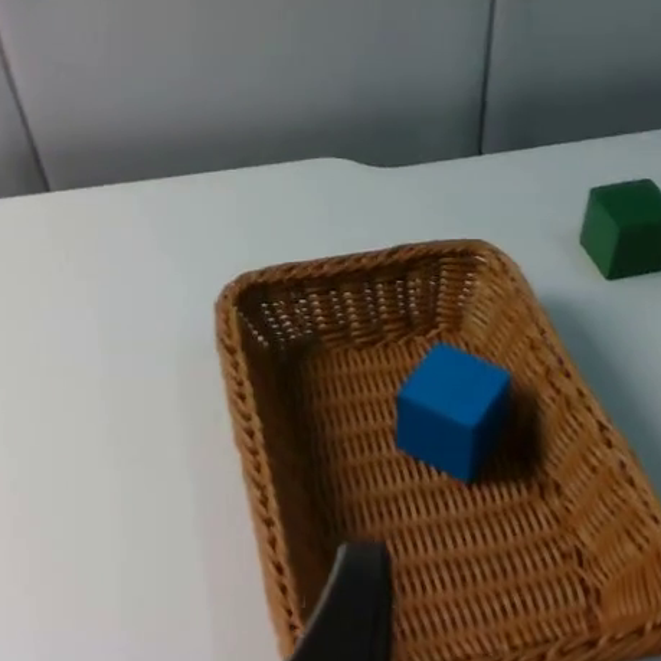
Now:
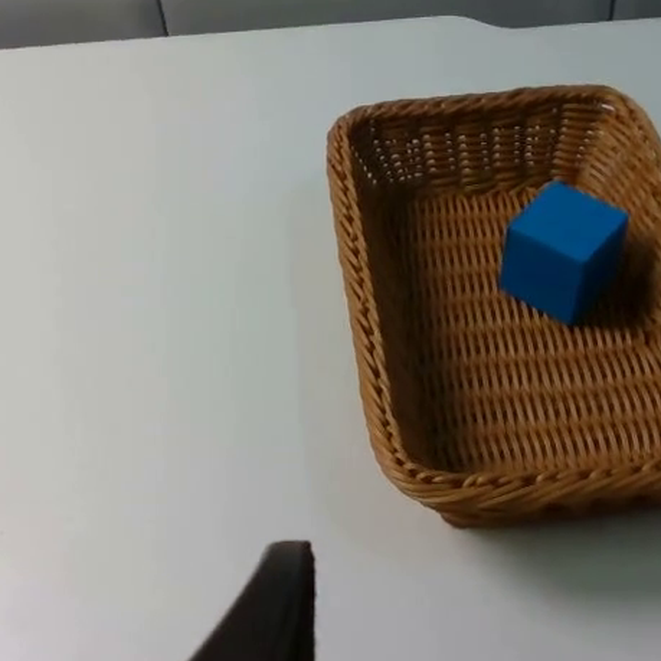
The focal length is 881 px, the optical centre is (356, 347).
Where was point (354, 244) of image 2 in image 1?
[249, 424]
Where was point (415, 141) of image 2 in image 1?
[302, 301]
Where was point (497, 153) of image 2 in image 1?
[383, 306]
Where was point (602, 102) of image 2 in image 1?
[476, 255]
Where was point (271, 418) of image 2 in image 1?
[175, 612]
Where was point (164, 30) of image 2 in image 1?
[44, 183]
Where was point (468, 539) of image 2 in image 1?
out of view
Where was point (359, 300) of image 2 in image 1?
[257, 487]
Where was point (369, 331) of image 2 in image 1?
[269, 522]
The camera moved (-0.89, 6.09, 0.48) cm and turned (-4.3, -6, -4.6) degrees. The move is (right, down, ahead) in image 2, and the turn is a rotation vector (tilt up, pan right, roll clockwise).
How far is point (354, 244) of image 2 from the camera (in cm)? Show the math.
Match in image 1: (249, 424)
Lens distortion: small
Corrected for the turn = (249, 424) rotated by (4.3, 6, 4.6) degrees = (339, 352)
Shift in y = 352 − 244 = 108 px
Pixels from centre = 352 − 347 = 5 px
Depth = (focal length × move down − pixels from centre × move ahead) / shift = (881 × 6.09 − 5 × 0.48) / 108 = (5365.29 − 2.4) / 108 = 5362.89 / 108 = 49.7 cm
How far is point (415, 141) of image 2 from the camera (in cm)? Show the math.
Match in image 1: (302, 301)
Lens distortion: small
Corrected for the turn = (302, 301) rotated by (4.3, 6, 4.6) degrees = (401, 234)
Shift in y = 234 − 141 = 93 px
Pixels from centre = 234 − 347 = -113 px
Depth = (focal length × move down − pixels from centre × move ahead) / shift = (881 × 6.09 − (-113) × 0.48) / 93 = (5365.29 − (-54.24)) / 93 = 5419.53 / 93 = 58.3 cm
